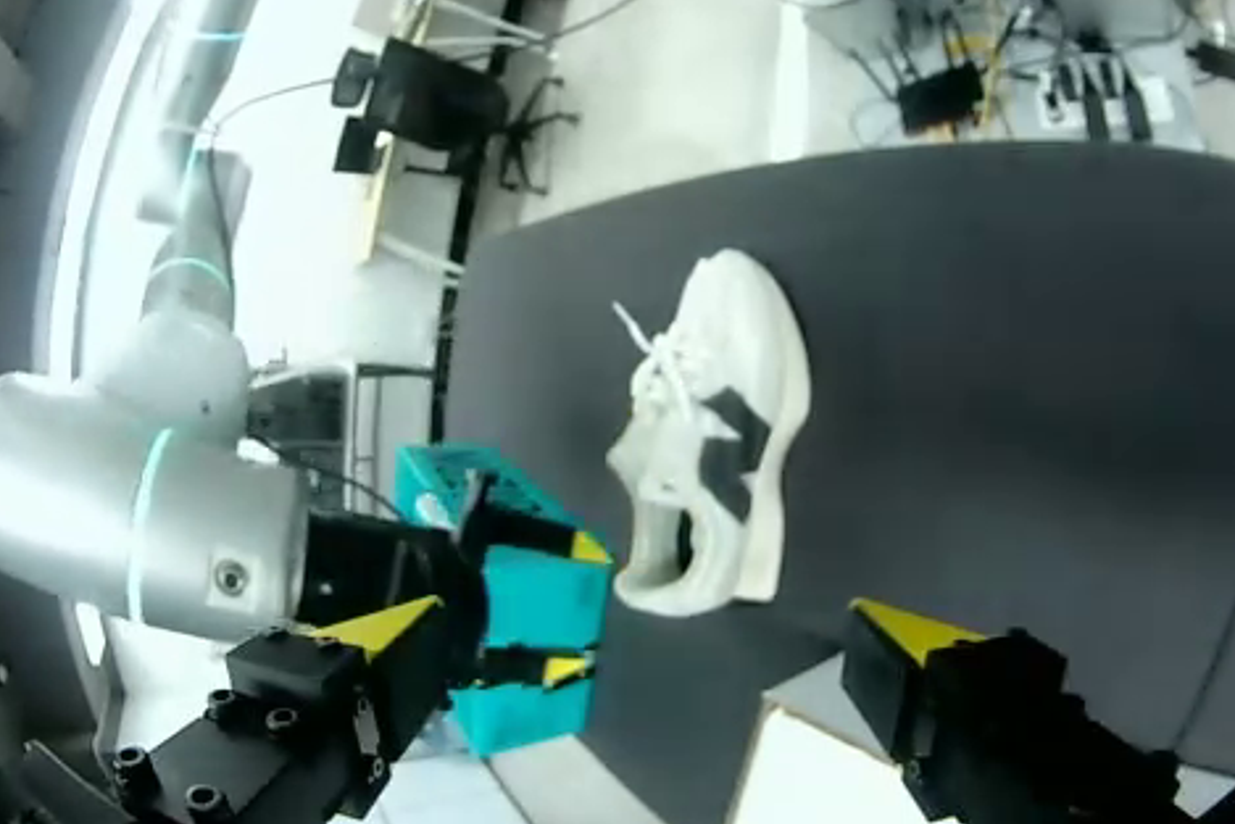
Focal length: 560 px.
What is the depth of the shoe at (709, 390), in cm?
42.6
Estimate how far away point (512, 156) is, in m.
2.53
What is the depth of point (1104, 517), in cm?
23.7
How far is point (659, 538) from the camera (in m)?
0.42
